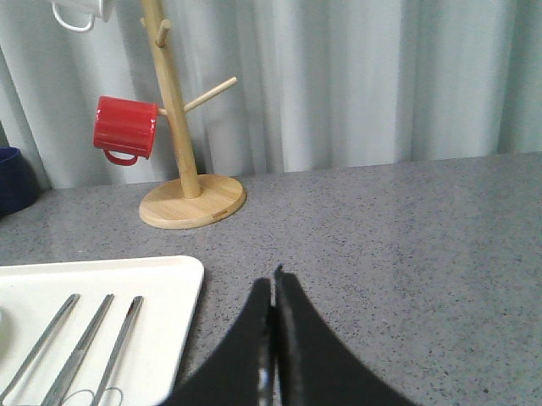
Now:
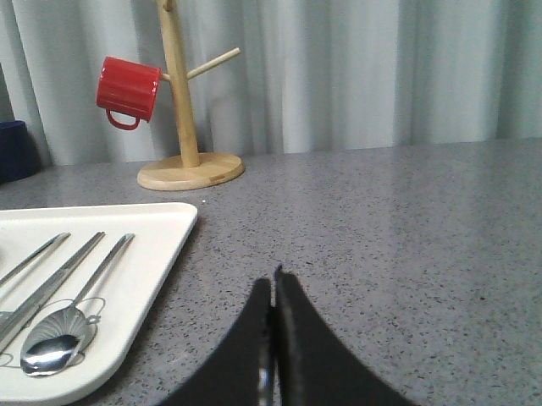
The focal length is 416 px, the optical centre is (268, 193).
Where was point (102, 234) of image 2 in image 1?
[112, 297]
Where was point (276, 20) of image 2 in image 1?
[273, 40]
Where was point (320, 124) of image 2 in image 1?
[320, 142]
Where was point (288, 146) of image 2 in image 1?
[288, 165]
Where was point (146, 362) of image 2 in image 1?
out of view
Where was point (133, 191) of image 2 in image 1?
[137, 229]
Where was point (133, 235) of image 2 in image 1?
[142, 299]
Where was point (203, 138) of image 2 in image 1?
[203, 158]
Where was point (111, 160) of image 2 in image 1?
[110, 181]
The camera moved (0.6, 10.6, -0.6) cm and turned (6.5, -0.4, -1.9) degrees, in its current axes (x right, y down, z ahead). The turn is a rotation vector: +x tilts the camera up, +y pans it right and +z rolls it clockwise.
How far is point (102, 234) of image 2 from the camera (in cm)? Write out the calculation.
Match in image 1: (112, 297)
Lens distortion: small
With the camera's turn undone = (112, 297) rotated by (-6.5, 0.4, 1.9) degrees = (106, 343)
Shift in y = 343 - 234 = 109 px
Pixels from centre = 343 - 193 = 150 px
Depth = (focal length · move down - pixels from centre · move ahead) / shift = (416 · 10.6 - 150 · (-0.6)) / 109 = (4409.6 - (-90)) / 109 = 4499.6 / 109 = 41.3 cm
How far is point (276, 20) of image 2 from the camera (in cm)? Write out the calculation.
Match in image 1: (273, 40)
Lens distortion: small
With the camera's turn undone = (273, 40) rotated by (-6.5, 0.4, 1.9) degrees = (280, 92)
Shift in y = 92 - 20 = 72 px
Pixels from centre = 92 - 193 = -101 px
Depth = (focal length · move down - pixels from centre · move ahead) / shift = (416 · 10.6 - (-101) · (-0.6)) / 72 = (4409.6 - 60.6) / 72 = 4349 / 72 = 60.4 cm
